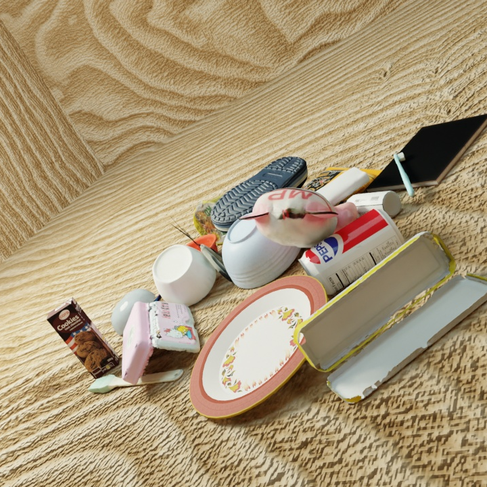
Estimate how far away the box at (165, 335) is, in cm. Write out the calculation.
Opposite edges: (137, 301), (137, 383)
True size ≈ 13.5 cm
Size in the image = 383 - 301 = 82 px
Focal length ≈ 620 px
Distance = focal length · true size / size in the image = 620 · 13.5 / 82 = 102.1 cm
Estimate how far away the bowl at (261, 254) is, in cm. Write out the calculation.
Opposite edges: (228, 230), (288, 268)
True size ≈ 12.2 cm
Size in the image = √((288 - 228)² + (268 - 230)²) = 71 px
Distance = focal length · true size / size in the image = 620 · 12.2 / 71 = 106.5 cm
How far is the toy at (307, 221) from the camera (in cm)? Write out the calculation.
Opposite edges: (240, 218), (358, 216)
True size ≈ 17.6 cm
Size in the image = √((358 - 240)² + (218 - 216)²) = 118 px
Distance = focal length · true size / size in the image = 620 · 17.6 / 118 = 92.5 cm
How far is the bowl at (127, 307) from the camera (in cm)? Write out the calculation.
Opposite edges: (151, 291), (114, 330)
True size ≈ 10.4 cm
Size in the image = √((151 - 114)² + (330 - 291)²) = 54 px
Distance = focal length · true size / size in the image = 620 · 10.4 / 54 = 119.4 cm
